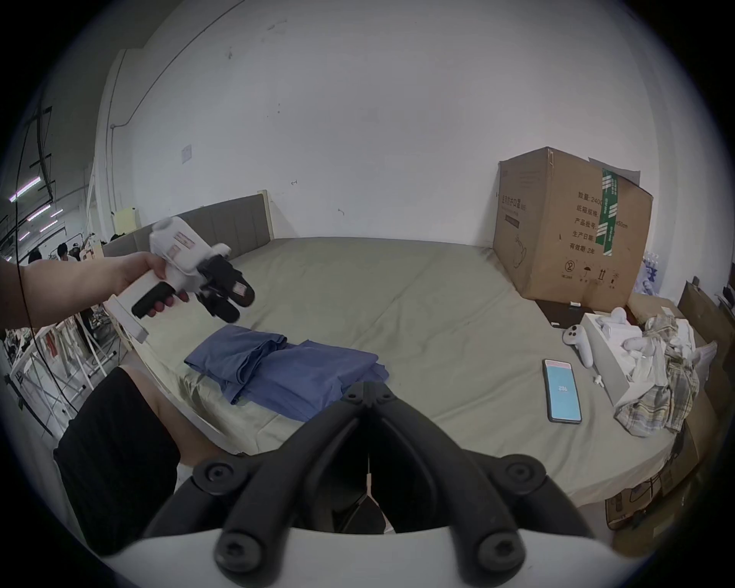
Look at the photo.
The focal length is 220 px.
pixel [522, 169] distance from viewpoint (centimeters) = 59.5
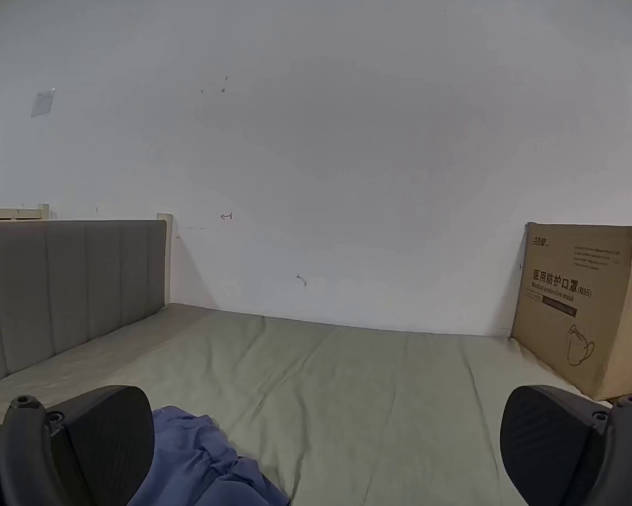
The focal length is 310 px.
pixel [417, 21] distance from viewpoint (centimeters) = 107.3
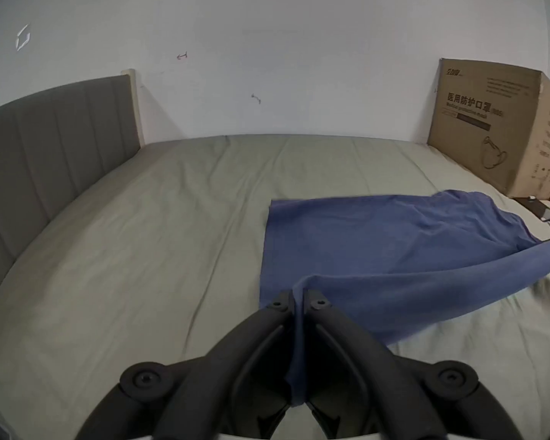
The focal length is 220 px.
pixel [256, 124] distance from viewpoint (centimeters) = 90.7
